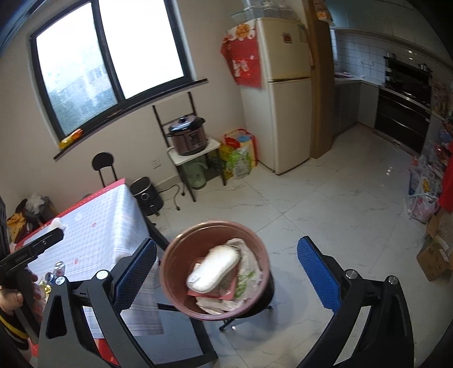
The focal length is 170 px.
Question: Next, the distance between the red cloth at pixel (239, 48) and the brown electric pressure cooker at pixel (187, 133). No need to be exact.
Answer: 84 centimeters

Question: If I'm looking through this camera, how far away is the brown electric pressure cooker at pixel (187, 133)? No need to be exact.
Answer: 118 centimeters

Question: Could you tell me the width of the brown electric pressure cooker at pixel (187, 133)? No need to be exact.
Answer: 28 centimeters

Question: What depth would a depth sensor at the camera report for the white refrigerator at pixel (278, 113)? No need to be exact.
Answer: 119 centimeters

